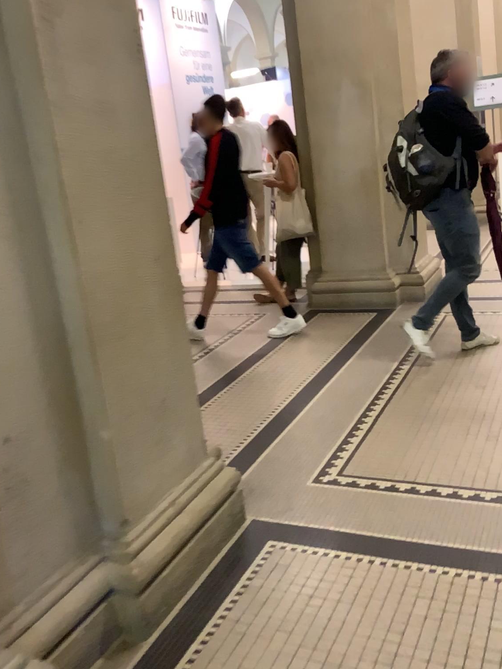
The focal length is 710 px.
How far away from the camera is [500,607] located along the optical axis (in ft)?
7.05

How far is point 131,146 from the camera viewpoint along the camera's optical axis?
2.27 m

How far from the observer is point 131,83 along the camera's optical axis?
225 cm

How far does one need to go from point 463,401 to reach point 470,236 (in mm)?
1075

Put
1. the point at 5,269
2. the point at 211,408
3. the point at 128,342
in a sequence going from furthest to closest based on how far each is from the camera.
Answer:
the point at 211,408 → the point at 128,342 → the point at 5,269

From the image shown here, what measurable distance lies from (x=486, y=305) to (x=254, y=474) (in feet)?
8.62

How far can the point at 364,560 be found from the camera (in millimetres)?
2448

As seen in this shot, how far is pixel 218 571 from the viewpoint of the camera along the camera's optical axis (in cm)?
248

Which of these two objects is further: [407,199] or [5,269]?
[407,199]

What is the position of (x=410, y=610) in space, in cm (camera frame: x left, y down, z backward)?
(-48, 83, -218)

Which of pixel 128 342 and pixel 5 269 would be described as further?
pixel 128 342

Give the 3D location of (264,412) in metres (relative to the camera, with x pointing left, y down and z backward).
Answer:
(-0.07, 0.41, -3.81)

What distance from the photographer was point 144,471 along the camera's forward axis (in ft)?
7.73

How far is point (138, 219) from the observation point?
231cm

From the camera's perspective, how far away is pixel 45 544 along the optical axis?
6.74 ft

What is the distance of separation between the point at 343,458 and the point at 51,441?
1.51 meters

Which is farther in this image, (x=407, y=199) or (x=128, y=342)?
(x=407, y=199)

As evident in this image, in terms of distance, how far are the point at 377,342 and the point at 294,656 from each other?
297cm

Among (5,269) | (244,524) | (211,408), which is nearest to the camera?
(5,269)

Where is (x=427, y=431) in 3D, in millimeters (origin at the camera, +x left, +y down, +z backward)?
(-821, 453, -3360)

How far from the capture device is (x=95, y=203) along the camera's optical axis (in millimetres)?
2097

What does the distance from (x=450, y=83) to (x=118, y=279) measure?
2.69 metres

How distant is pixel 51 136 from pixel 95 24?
42cm
